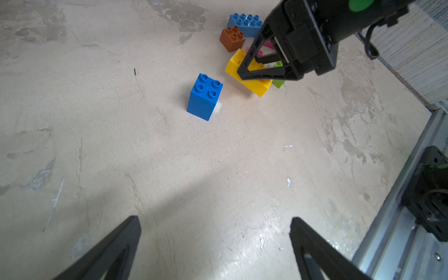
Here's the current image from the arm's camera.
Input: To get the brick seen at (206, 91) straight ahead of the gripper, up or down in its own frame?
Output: Go up.
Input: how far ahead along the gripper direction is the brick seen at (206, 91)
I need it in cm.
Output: Still 12.0cm.
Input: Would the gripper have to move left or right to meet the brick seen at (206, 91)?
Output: That's left.
